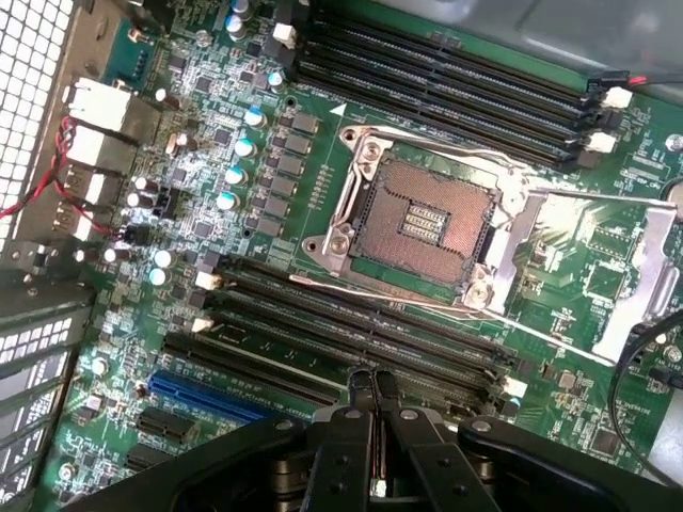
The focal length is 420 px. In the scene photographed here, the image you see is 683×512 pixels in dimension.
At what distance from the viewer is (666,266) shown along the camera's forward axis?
13.8cm

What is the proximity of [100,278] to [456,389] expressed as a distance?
18.3cm

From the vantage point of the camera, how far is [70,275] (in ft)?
0.67

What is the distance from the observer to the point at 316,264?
0.20m

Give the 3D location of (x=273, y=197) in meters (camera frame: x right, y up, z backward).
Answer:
(-0.032, 0.030, -0.198)

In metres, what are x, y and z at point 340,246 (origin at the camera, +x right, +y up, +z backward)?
(0.000, 0.006, -0.197)

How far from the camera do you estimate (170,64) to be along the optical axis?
20.2 cm

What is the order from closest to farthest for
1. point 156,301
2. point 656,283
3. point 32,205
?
point 656,283 < point 32,205 < point 156,301

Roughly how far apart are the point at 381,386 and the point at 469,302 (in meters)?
0.08

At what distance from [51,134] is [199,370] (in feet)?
0.41

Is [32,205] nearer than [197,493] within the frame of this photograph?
No

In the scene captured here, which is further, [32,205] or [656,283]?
[32,205]

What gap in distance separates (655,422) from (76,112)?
29.9cm

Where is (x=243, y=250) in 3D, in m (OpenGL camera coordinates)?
(-0.047, 0.005, -0.205)

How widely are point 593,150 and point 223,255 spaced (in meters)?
0.17

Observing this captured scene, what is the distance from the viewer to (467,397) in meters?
0.20

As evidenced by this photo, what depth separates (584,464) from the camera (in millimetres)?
84

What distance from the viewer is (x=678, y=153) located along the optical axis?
0.635 ft

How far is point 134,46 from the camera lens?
0.644ft

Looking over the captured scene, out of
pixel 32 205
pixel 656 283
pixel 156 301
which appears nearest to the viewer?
pixel 656 283

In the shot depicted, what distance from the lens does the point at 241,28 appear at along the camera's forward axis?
0.19m

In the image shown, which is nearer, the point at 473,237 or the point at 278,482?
the point at 278,482

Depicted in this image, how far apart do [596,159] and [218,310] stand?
183 mm
